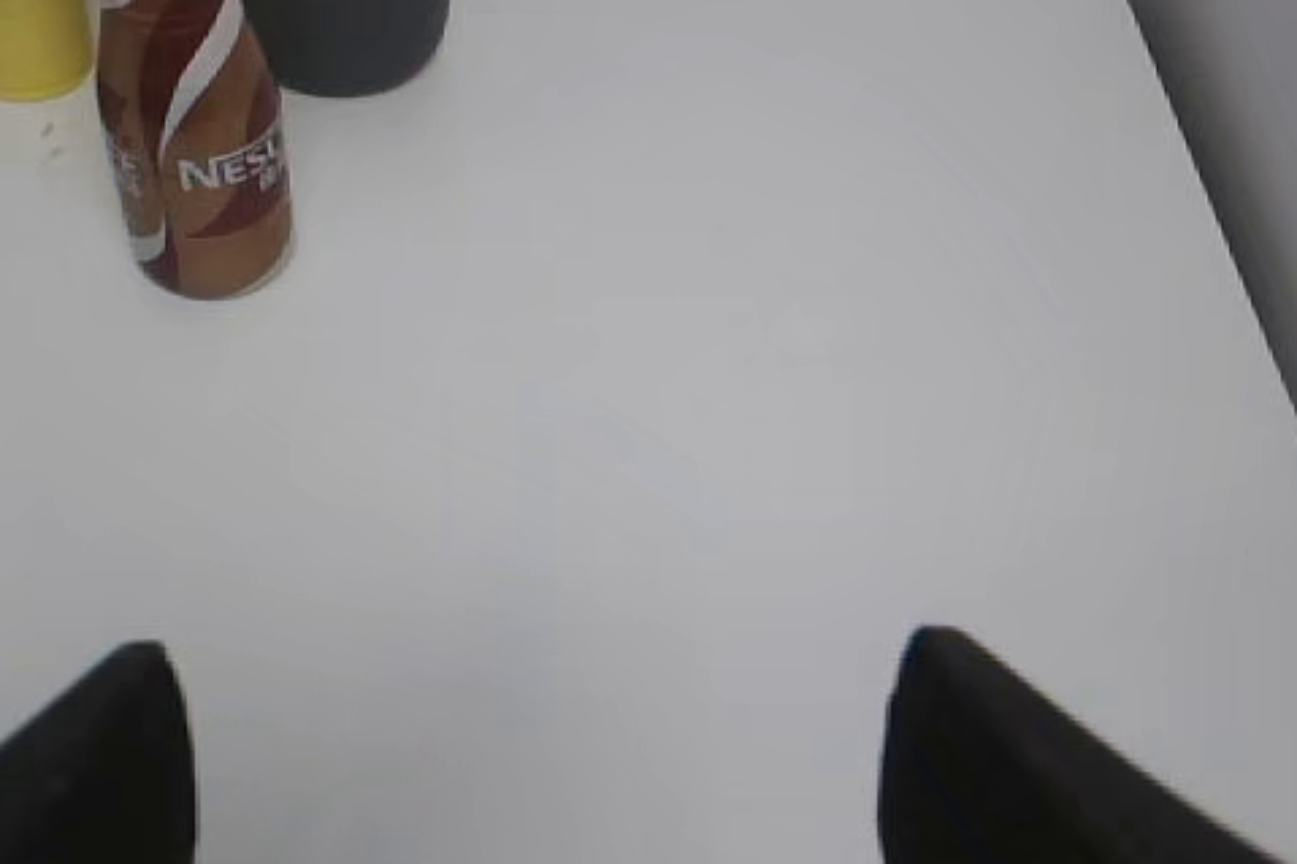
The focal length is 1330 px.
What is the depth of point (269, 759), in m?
0.36
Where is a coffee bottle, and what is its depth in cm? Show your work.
Position in the image: (185, 79)
Edges: (99, 90), (265, 62)
Apparent span = √((265 - 99)² + (90 - 62)²) = 168 px
Physical span ≈ 4.9 cm
Depth = focal length × physical span / apparent span = 1330 × 4.9 / 168 = 38.8 cm
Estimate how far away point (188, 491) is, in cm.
41.1
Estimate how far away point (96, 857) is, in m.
0.10
